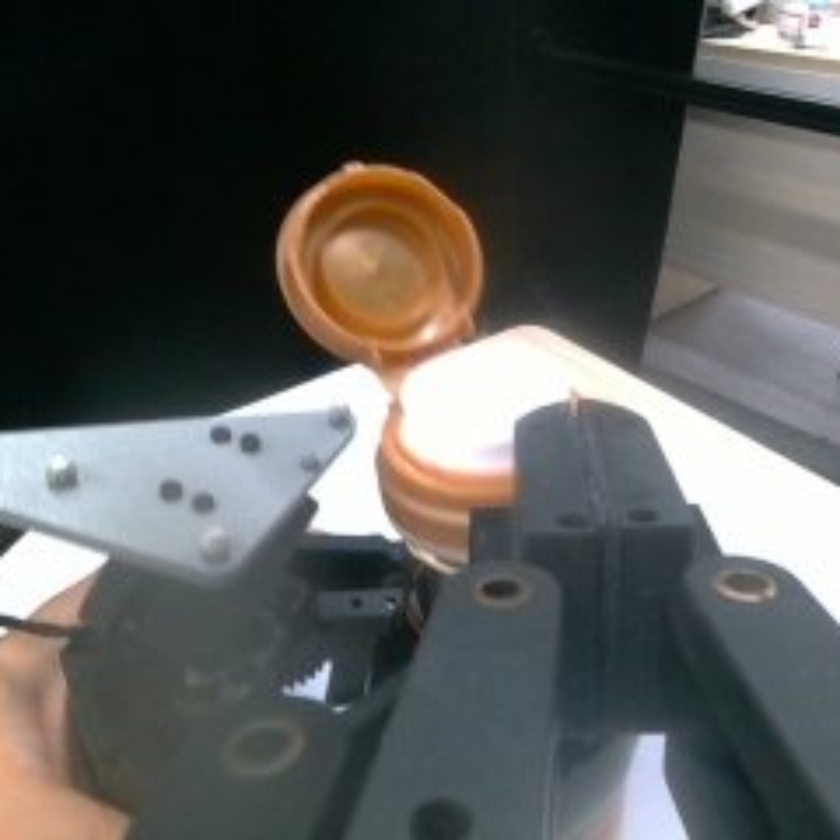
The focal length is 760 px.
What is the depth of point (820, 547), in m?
0.455
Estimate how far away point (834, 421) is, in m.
1.701
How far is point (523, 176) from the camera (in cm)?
120.6
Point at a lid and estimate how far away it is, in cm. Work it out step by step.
Position in the image: (376, 246)
Edges: (305, 323), (459, 213)
Size in the image = √((459 − 305)² + (323 − 213)²) = 189 px
Physical size ≈ 3.6 cm
Depth = focal length × physical size ÷ size in the image = 760 × 3.6 ÷ 189 = 14.5 cm
